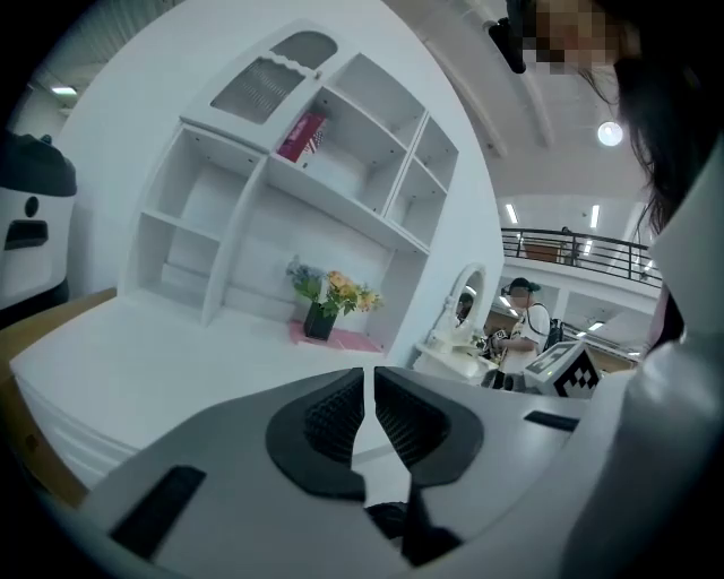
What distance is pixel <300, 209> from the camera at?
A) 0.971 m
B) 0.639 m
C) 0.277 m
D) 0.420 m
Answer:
B)
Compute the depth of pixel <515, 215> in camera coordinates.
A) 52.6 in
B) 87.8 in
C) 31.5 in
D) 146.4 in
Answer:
D)
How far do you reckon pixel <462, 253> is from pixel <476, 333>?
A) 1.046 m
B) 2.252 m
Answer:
A)
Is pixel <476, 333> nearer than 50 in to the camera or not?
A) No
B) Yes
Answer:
A)
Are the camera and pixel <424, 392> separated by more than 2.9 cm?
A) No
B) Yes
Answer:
B)
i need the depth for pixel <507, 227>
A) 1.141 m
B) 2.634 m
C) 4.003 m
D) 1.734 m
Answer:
C)
